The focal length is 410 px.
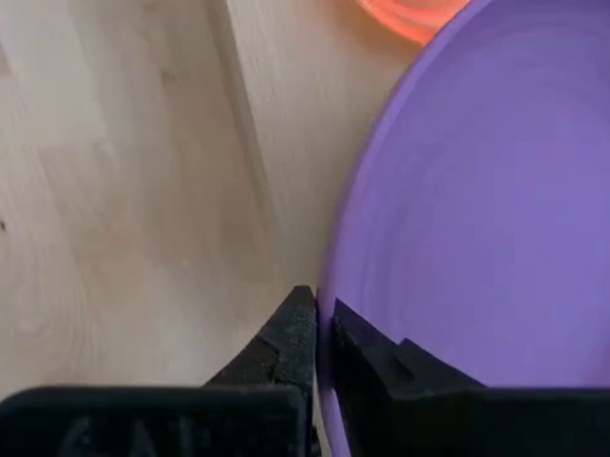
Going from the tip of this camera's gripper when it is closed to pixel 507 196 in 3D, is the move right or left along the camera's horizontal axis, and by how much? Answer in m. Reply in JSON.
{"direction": "right", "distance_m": 0.065}

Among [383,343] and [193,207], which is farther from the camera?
[193,207]

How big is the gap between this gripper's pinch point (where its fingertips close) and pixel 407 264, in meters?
0.04

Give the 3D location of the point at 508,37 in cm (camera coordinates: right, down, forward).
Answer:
(6.0, -5.6, 12.5)

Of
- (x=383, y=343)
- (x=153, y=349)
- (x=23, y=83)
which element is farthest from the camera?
(x=153, y=349)

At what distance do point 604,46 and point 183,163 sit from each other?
0.26 metres

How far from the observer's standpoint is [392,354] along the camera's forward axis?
70 millimetres

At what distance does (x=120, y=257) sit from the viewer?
293 mm

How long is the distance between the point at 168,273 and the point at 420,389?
281mm

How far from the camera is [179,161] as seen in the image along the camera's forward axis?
0.31 metres

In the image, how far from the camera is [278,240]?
0.632 feet

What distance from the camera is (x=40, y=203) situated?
26.5cm

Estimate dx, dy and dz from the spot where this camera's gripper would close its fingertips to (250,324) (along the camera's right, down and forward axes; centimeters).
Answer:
(-4.9, 6.3, 23.9)

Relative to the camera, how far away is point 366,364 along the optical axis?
0.221ft

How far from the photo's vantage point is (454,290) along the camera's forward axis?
0.453 ft

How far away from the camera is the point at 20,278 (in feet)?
0.86

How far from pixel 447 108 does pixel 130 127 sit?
0.24m

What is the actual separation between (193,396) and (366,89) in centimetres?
19.1

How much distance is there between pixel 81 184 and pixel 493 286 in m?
0.26

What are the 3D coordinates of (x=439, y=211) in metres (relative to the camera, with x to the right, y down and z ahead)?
(0.041, -0.005, 0.131)

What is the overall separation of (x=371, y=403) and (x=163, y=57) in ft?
0.98

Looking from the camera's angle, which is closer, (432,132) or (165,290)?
(432,132)

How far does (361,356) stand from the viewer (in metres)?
0.07

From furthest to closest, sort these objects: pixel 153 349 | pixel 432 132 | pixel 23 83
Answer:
pixel 153 349, pixel 23 83, pixel 432 132

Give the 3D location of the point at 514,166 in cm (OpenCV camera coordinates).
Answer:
(6.8, -2.0, 13.9)

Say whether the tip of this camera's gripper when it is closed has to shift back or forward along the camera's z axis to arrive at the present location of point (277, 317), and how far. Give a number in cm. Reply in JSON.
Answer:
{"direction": "back", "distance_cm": 2.4}

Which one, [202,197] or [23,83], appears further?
[202,197]
